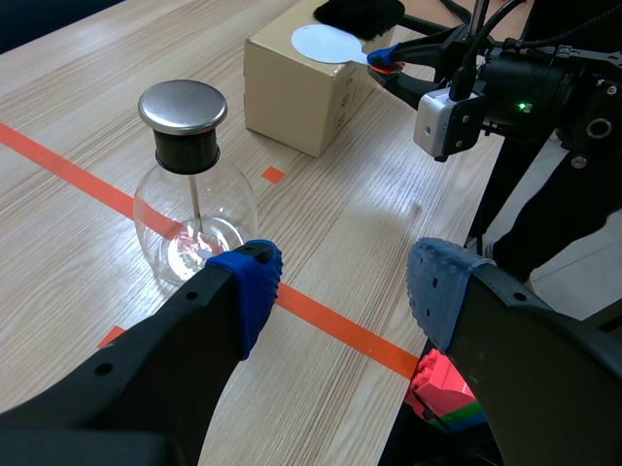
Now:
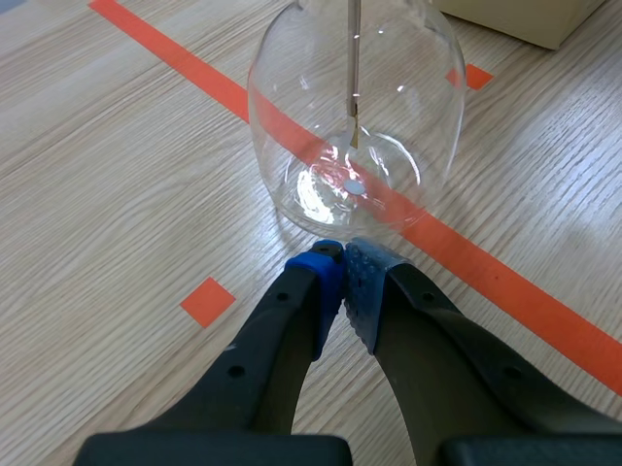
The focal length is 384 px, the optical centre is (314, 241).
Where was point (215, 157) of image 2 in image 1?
[104, 243]
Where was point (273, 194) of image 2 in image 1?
[152, 265]
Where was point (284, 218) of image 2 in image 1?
[161, 280]
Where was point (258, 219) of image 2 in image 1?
[143, 283]
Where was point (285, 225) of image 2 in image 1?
[163, 284]
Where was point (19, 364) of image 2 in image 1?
out of view
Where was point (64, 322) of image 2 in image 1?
[4, 377]
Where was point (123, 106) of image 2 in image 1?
[16, 208]
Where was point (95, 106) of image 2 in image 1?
out of view
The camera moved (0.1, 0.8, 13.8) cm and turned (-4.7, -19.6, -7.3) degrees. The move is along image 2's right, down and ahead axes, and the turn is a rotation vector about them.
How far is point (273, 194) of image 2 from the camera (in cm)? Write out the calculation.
In image 1: (152, 265)
Lens distortion: small
Without the rotation = (152, 265) rotated by (4.7, 19.6, 7.3) degrees = (292, 221)
Parallax in y = 221 - 194 = 27 px
Pixels from centre = 221 - 241 = -20 px
Depth = (focal length * move down - pixels from centre * move ahead) / parallax = (384 * 0.8 - (-20) * 13.8) / 27 = (307.2 - (-276)) / 27 = 583.2 / 27 = 21.6 cm
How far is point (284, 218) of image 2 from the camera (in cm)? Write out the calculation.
In image 1: (161, 280)
Lens distortion: small
Without the rotation = (161, 280) rotated by (4.7, 19.6, 7.3) degrees = (298, 236)
Parallax in y = 236 - 218 = 18 px
Pixels from centre = 236 - 241 = -5 px
Depth = (focal length * move down - pixels from centre * move ahead) / parallax = (384 * 0.8 - (-5) * 13.8) / 18 = (307.2 - (-69)) / 18 = 376.2 / 18 = 20.9 cm
